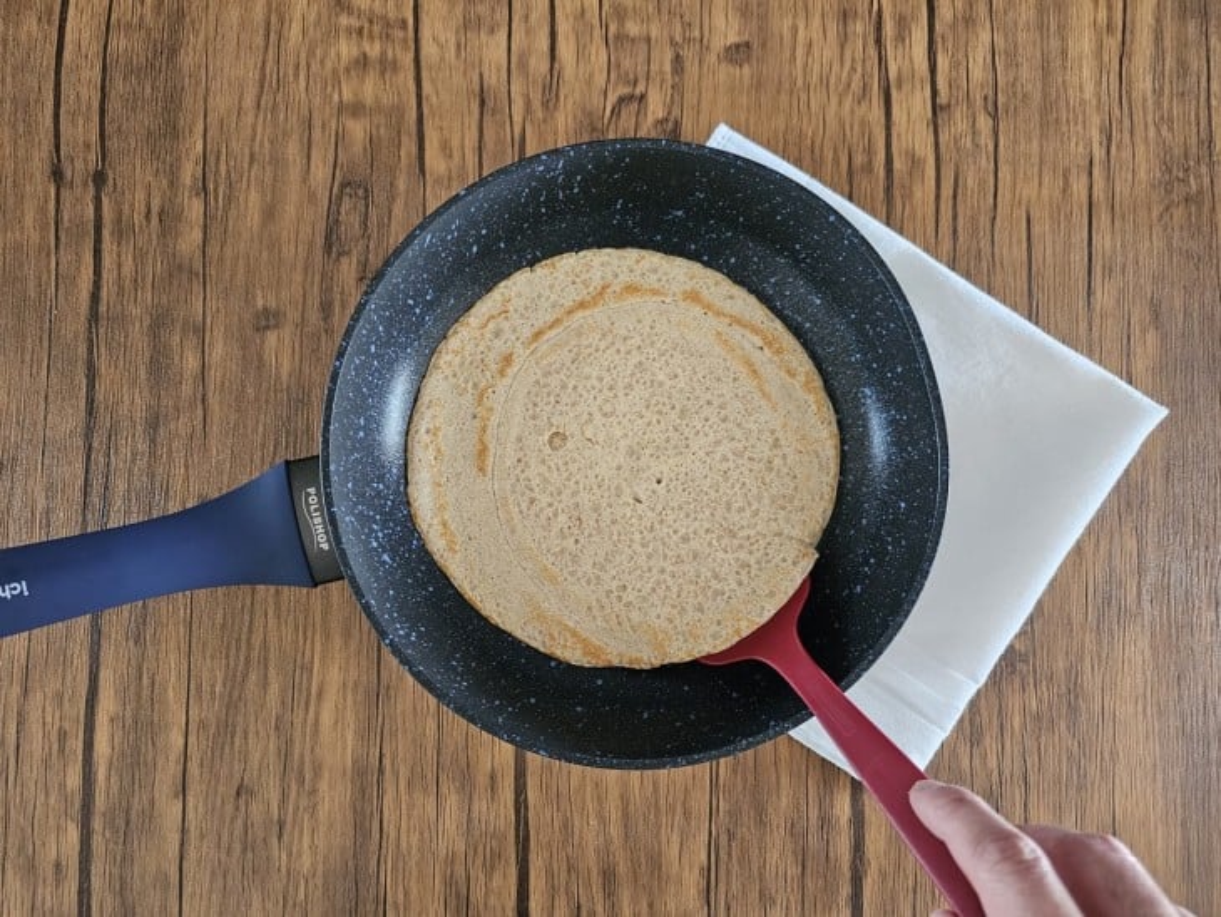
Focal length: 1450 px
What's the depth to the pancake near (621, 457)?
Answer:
0.587 m
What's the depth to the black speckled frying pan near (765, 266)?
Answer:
0.594 m
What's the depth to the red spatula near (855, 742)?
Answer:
0.503 m
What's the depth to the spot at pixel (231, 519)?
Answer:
0.551 m
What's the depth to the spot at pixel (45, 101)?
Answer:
0.606 m
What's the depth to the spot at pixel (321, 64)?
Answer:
0.606 m
